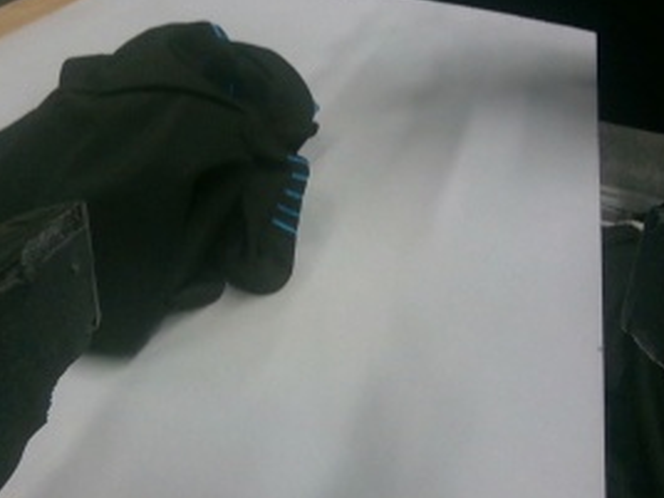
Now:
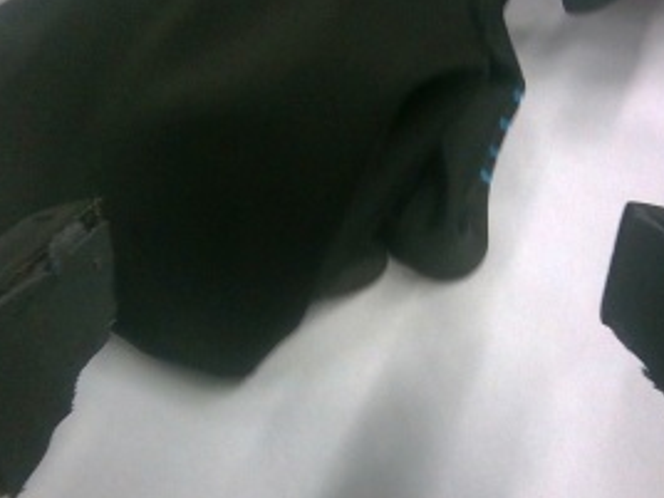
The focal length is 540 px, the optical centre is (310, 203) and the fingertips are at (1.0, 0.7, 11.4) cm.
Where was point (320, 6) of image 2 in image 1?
[157, 135]
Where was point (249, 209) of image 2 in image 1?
[124, 248]
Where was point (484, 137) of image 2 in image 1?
[271, 201]
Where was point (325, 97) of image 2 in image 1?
[158, 182]
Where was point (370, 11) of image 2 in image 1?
[182, 136]
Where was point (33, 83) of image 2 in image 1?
out of view
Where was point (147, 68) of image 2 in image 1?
[64, 177]
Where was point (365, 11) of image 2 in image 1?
[180, 136]
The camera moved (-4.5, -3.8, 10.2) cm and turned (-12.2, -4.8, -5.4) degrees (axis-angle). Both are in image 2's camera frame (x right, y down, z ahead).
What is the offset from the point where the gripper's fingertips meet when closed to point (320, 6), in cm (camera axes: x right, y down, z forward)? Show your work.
In image 1: (157, 135)
Lens distortion: small
Corrected for the turn = (157, 135) rotated by (12.2, 4.8, 5.4) degrees = (211, 3)
Disparity in x = 211 - 320 = -109 px
Pixels from centre = 211 - 310 = -99 px
Depth = (focal length * move right - pixels from centre * move ahead) / disparity = (540 * (-4.5) - (-99) * 10.2) / (-109) = (-2430 - (-1009.8)) / (-109) = -1420.2 / (-109) = 13.0 cm
Right of the camera = (x - centre x) * depth / focal length = (320 - 310) * 13.0 / 540 = 0.2 cm
Down from the camera = (y - centre y) * depth / focal length = (6 - 203) * 13.0 / 540 = -4.7 cm
Offset = (right, down, depth) - fingertips = (0.2, -4.7, 13.0) - (1.0, 0.7, 11.4) = (-0.8, -5.4, 1.6) cm
Between the fingers? no
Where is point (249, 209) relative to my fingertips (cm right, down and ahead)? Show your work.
In image 1: (124, 248)
Lens distortion: small
Corrected for the turn = (124, 248) rotated by (12.2, 4.8, 5.4) degrees = (174, 118)
Disparity in y = 118 - 209 = -91 px
Pixels from centre = 118 - 203 = -85 px
Depth = (focal length * move down - pixels from centre * move ahead) / disparity = (540 * (-3.8) - (-85) * 10.2) / (-91) = (-2052 - (-867)) / (-91) = -1185 / (-91) = 13.0 cm
Right of the camera = (x - centre x) * depth / focal length = (249 - 310) * 13.0 / 540 = -1.5 cm
Down from the camera = (y - centre y) * depth / focal length = (209 - 203) * 13.0 / 540 = 0.1 cm
Offset = (right, down, depth) - fingertips = (-1.5, 0.1, 13.0) - (1.0, 0.7, 11.4) = (-2.5, -0.6, 1.6) cm
Between the fingers? no
